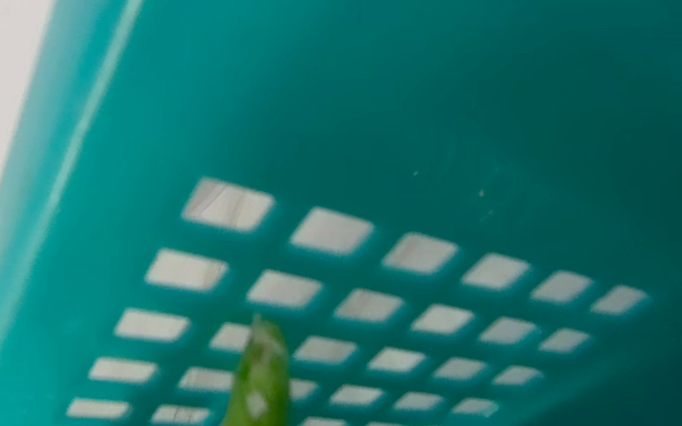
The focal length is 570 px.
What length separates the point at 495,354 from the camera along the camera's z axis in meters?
0.10

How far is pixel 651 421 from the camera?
0.12 metres

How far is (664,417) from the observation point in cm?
11.4

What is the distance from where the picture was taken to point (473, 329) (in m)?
0.10

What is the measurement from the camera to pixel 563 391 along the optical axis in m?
0.12

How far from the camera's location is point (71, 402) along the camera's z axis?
75 mm

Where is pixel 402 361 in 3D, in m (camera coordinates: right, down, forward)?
(0.008, 0.022, 0.096)

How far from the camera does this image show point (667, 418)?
0.372ft

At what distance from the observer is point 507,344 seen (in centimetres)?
10.3

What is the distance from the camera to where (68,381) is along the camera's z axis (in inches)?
2.76

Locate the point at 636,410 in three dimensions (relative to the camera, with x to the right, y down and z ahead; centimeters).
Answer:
(4.8, 3.1, 11.6)

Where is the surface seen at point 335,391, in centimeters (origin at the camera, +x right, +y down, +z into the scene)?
(-0.2, 2.7, 9.6)
